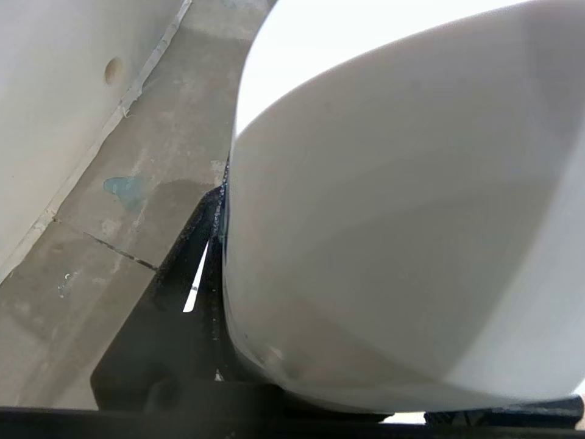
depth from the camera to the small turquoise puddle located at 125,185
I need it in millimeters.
258 mm
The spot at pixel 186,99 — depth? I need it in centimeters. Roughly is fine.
29 cm
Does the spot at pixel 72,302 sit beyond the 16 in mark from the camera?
no
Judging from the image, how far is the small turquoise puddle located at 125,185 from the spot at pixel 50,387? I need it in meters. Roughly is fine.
0.13 m
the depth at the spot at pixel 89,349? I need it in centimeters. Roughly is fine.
22 cm
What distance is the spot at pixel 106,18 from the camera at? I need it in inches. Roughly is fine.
9 in
